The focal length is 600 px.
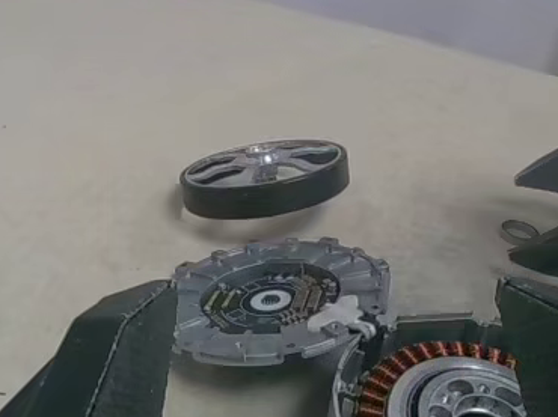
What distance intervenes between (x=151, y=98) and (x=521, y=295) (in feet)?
1.18

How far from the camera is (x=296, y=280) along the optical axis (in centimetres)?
22.7

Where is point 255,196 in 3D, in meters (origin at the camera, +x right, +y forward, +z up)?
(-0.010, 0.263, 0.005)

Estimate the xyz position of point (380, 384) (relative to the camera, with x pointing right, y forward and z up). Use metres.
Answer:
(0.030, 0.171, -0.052)

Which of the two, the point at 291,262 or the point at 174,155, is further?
the point at 174,155

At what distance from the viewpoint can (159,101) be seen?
41.3 cm

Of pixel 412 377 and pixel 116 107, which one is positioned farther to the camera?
pixel 116 107

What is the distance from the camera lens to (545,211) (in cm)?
31.8

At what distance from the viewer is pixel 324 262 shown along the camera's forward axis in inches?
9.24

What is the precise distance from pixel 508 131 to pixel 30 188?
310mm

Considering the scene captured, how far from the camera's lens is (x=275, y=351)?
0.18 meters

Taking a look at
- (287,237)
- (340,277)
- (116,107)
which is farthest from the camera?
(116,107)

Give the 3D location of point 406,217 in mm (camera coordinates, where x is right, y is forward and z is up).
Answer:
(64, 301, -5)

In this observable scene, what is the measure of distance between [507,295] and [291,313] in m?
0.11

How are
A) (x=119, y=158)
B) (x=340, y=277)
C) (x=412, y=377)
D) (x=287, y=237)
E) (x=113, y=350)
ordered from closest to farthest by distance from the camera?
(x=113, y=350)
(x=412, y=377)
(x=340, y=277)
(x=287, y=237)
(x=119, y=158)

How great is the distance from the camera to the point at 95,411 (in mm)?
63

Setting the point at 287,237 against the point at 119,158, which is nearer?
the point at 287,237

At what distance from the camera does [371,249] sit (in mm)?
274

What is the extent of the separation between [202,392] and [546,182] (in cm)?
20.8

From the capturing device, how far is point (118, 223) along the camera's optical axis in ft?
0.91

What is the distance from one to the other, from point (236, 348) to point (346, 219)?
0.13 meters

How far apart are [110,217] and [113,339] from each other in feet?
0.71

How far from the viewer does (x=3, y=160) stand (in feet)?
1.05
